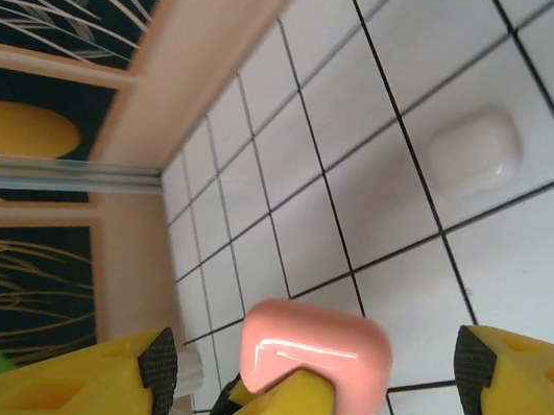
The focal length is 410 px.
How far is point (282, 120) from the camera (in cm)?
46.0
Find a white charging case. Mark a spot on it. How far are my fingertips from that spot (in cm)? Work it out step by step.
Where the fingertips would meet: at (314, 350), depth ~ 9.3 cm
White charging case: at (475, 152), depth ~ 26.1 cm
Ahead = object depth - fingertip depth = 26.1 - 9.3 = 16.8 cm
Right of the fingertips ~ 10.6 cm
Down from the fingertips ~ -6.3 cm
Distance = sqrt(ahead**2 + right**2 + down**2) = sqrt(16.8**2 + 10.6**2 + (-6.3)**2) = 20.8 cm
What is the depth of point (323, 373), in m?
0.148
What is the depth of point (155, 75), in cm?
56.9
